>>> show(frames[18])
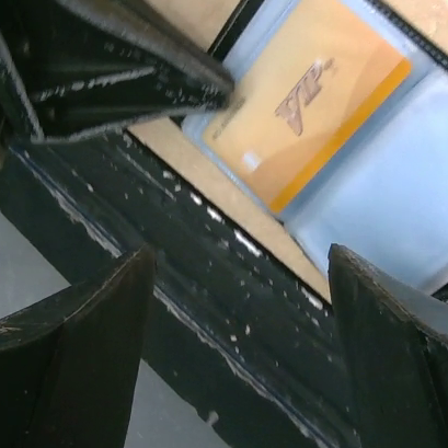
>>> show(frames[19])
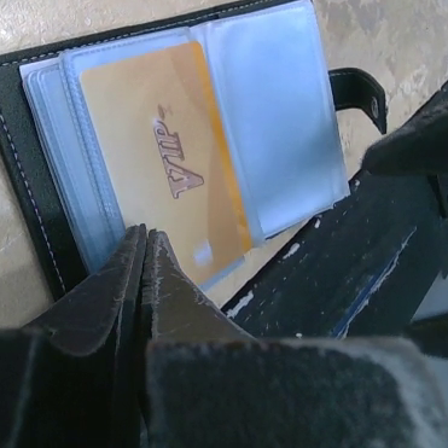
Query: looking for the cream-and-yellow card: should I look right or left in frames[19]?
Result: left
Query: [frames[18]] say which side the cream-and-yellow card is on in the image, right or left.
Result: right
